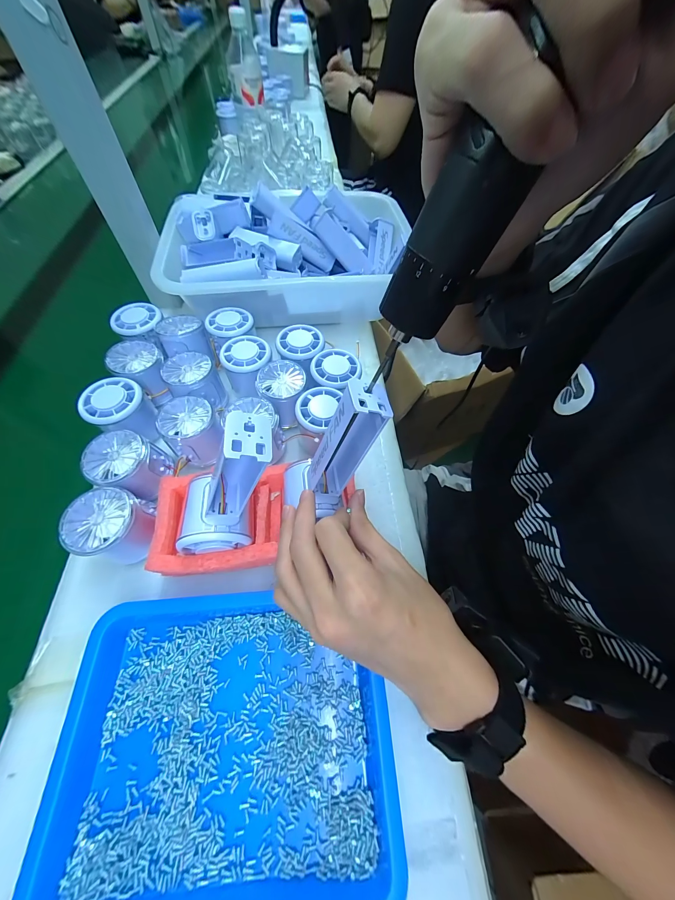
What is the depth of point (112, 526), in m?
0.235
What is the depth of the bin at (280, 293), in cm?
44.9
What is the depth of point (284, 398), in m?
0.315
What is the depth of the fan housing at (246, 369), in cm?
35.9
